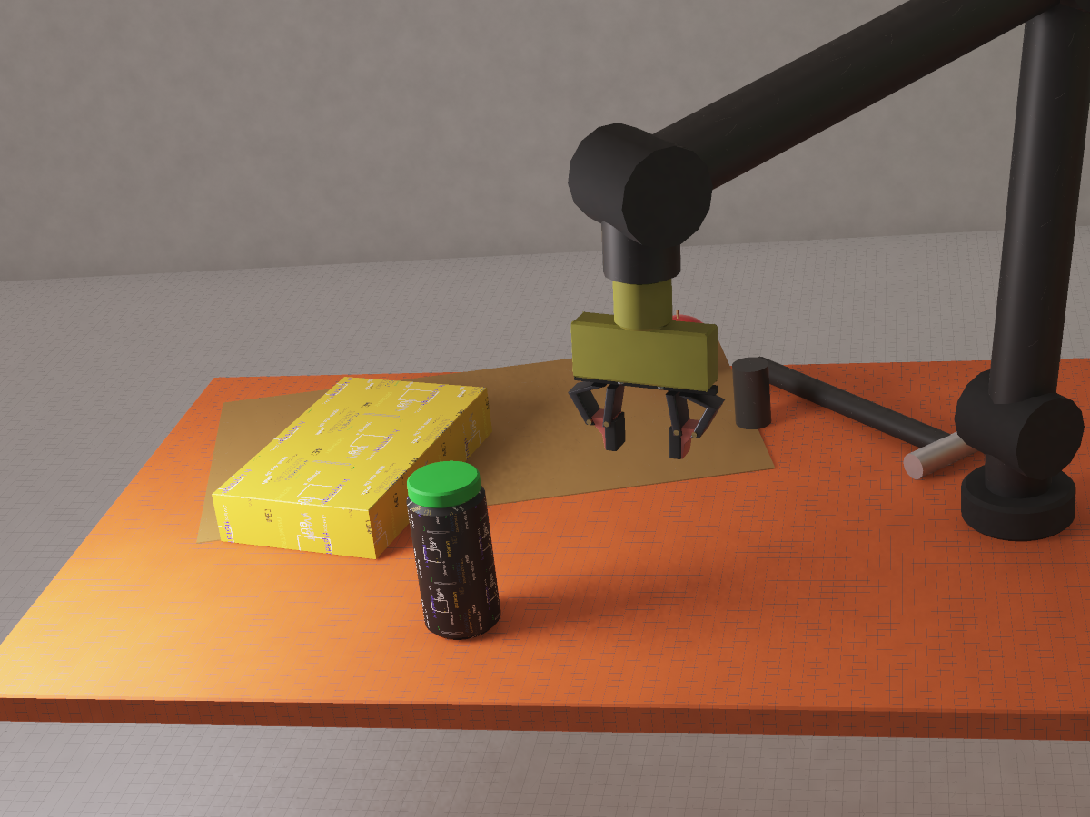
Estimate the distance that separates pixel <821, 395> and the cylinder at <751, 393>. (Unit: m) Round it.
Between pixel <821, 395> and the cylinder at <751, 393>, the distance is 0.1 m.

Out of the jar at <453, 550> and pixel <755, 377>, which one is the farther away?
In this photo, of the jar at <453, 550> and pixel <755, 377>, the more distant one is pixel <755, 377>.

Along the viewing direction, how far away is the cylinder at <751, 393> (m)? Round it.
From where the picture was taken, the cylinder at <751, 393> is about 1.9 m away.

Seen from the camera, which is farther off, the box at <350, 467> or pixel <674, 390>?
From the camera's viewpoint, the farther of the box at <350, 467> and pixel <674, 390> is the box at <350, 467>.

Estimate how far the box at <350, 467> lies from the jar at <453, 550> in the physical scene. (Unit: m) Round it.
The Euclidean distance from the jar at <453, 550> to the box at <350, 467> measures 0.3 m.

